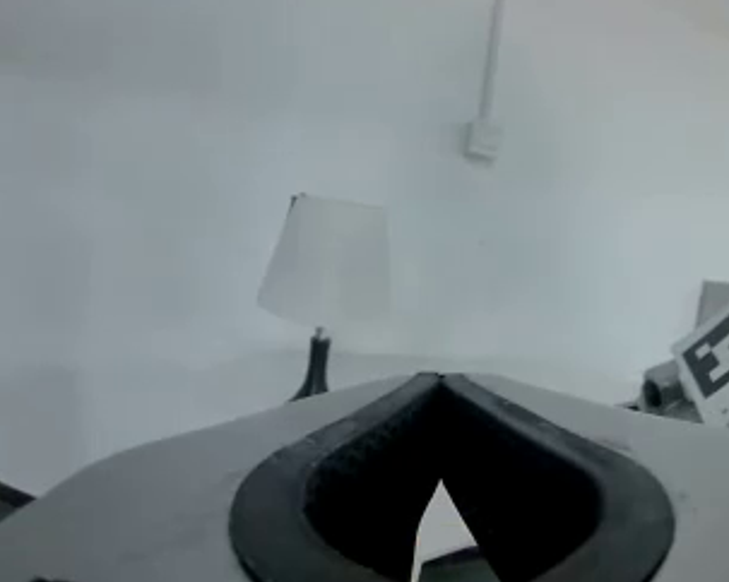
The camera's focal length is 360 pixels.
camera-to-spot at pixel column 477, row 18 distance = 76.6 cm
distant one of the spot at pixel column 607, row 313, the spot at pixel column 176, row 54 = the spot at pixel column 607, row 313
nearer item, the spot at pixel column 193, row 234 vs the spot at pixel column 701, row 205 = the spot at pixel column 193, row 234
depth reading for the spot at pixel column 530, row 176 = 88.4 cm
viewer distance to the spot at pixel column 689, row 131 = 90.2 cm
